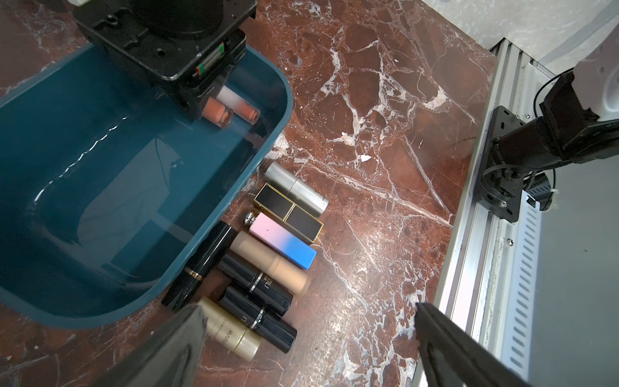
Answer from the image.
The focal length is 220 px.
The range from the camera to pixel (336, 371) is 210 mm.
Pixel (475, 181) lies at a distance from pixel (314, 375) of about 334 mm.
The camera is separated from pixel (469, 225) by 304 mm.
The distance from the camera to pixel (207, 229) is 159 mm.
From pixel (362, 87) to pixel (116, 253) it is 356 mm.
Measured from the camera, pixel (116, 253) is 194 mm away.
